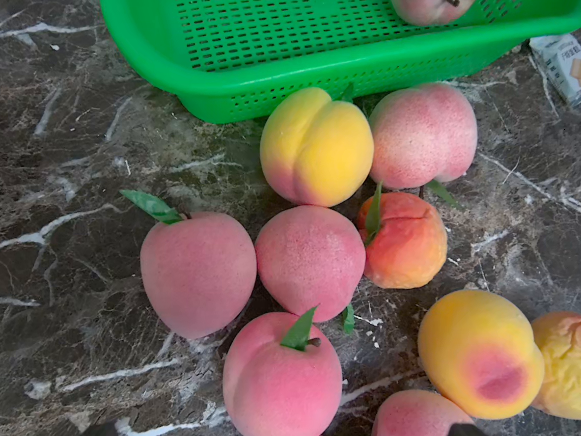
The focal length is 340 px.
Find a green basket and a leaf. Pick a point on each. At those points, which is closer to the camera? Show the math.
Green basket: at (239, 23), depth ≈ 31.7 cm
Leaf: at (164, 214), depth ≈ 21.8 cm
Compare the depths: 21.8 < 31.7
Closer to the camera: leaf
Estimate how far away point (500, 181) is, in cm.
33.0
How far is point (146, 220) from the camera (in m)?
0.27
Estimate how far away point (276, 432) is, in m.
0.20
